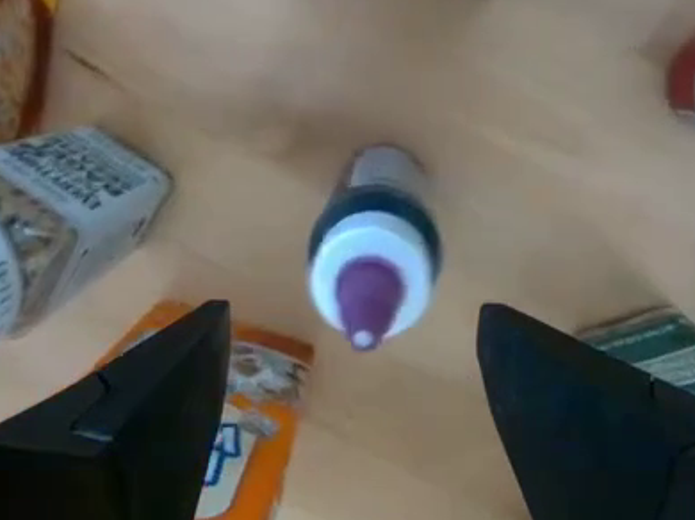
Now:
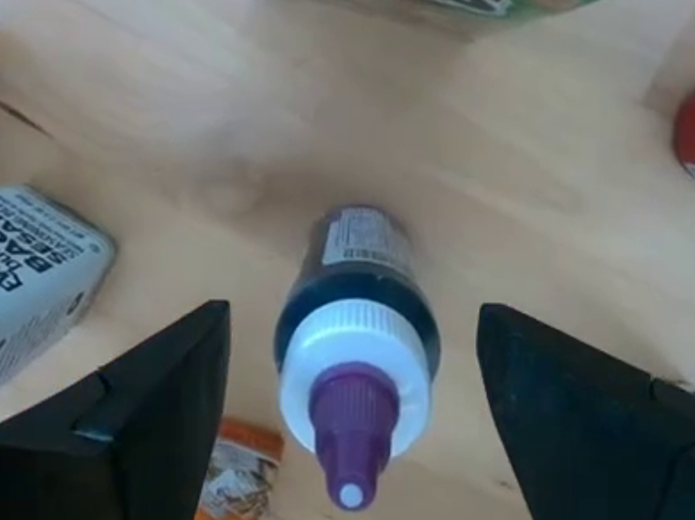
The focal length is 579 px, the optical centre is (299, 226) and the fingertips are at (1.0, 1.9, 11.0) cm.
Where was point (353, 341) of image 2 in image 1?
[371, 240]
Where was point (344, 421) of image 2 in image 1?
[361, 291]
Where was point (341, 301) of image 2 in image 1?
[363, 212]
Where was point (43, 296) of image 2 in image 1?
[116, 217]
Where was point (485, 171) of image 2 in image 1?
[496, 115]
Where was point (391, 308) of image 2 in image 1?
[403, 219]
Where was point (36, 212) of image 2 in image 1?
[105, 148]
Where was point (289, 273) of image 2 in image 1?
[320, 202]
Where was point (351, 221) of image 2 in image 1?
[375, 157]
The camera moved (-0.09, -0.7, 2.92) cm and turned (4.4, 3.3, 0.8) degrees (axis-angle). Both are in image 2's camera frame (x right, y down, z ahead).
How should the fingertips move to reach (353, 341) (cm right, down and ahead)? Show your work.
Same point in image 1: (371, 240)
Lens distortion: small
With the camera's turn undone = (371, 240) rotated by (-4.4, -3.3, -0.8) degrees = (338, 284)
Parallax in y = 284 − 341 = -57 px
Pixels from centre = 284 − 226 = 58 px
Depth = (focal length × move down − pixels from centre × move ahead) / parallax = (579 × (-0.7) − 58 × 2.92) / (-57) = (-405.3 − 169.36) / (-57) = -574.66 / (-57) = 10.1 cm
Right of the camera = (x − centre x) × depth / focal length = (353 − 299) × 10.1 / 579 = 0.9 cm
Down from the camera = (y − centre y) × depth / focal length = (341 − 226) × 10.1 / 579 = 2.0 cm
From the fingertips = (right, down, depth) − fingertips = (0.9, 2.0, 10.1) − (1.0, 1.9, 11.0) = (-0.1, 0.1, -0.9) cm
Is that point where the fingertips would close? yes
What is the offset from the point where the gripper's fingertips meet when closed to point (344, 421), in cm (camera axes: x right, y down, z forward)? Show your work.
Same point in image 1: (361, 291)
Lens distortion: small
With the camera's turn undone = (361, 291) rotated by (-4.4, -3.3, -0.8) degrees = (329, 335)
Parallax in y = 335 − 421 = -86 px
Pixels from centre = 335 − 226 = 109 px
Depth = (focal length × move down − pixels from centre × move ahead) / parallax = (579 × (-0.7) − 109 × 2.92) / (-86) = (-405.3 − 318.28) / (-86) = -723.58 / (-86) = 8.4 cm
Right of the camera = (x − centre x) × depth / focal length = (344 − 299) × 8.4 / 579 = 0.7 cm
Down from the camera = (y − centre y) × depth / focal length = (421 − 226) × 8.4 / 579 = 2.8 cm
From the fingertips = (right, down, depth) − fingertips = (0.7, 2.8, 8.4) − (1.0, 1.9, 11.0) = (-0.3, 0.9, -2.6) cm
Is that point where the fingertips would close? maybe
